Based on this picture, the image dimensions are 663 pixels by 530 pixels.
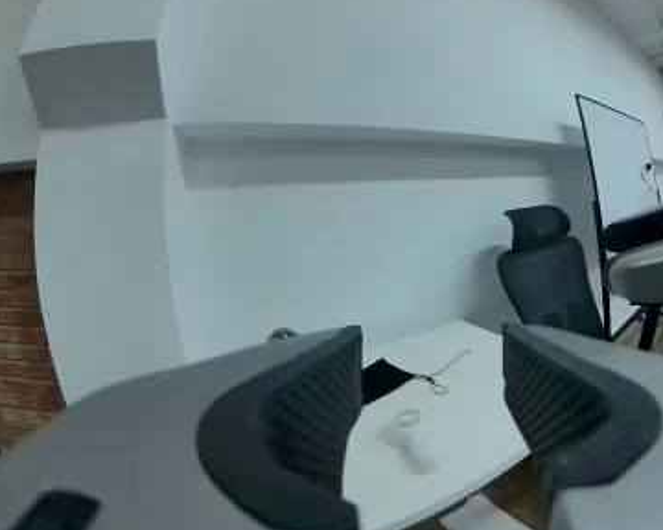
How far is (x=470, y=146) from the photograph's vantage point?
1029mm

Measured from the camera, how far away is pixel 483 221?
1.076m

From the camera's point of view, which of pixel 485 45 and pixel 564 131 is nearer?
pixel 485 45

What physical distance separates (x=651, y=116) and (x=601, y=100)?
1460 mm

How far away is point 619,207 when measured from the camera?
3.007ft

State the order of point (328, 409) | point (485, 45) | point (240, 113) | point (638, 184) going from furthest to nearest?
point (638, 184) > point (485, 45) > point (240, 113) > point (328, 409)

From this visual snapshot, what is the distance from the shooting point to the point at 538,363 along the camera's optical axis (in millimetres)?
66

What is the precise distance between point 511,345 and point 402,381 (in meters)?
0.677

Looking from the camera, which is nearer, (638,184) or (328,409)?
(328,409)

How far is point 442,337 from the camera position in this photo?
89.3 centimetres

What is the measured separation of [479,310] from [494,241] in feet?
1.031

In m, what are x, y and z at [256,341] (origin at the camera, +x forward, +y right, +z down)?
(0.941, -0.238, 0.242)

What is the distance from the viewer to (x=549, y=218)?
866 mm

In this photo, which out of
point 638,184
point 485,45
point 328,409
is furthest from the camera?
point 638,184

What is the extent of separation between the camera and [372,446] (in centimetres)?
50.7

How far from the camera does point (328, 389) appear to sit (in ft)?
0.308

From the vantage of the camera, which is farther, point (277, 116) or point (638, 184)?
point (638, 184)

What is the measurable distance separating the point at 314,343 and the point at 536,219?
3.659 ft

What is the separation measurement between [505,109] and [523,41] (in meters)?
0.553

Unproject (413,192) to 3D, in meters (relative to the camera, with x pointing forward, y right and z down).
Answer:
(1.000, 0.302, -0.272)

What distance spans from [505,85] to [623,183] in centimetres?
94.3

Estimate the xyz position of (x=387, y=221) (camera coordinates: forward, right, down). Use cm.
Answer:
(98.9, 19.7, -15.3)

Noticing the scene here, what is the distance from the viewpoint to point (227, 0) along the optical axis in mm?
661
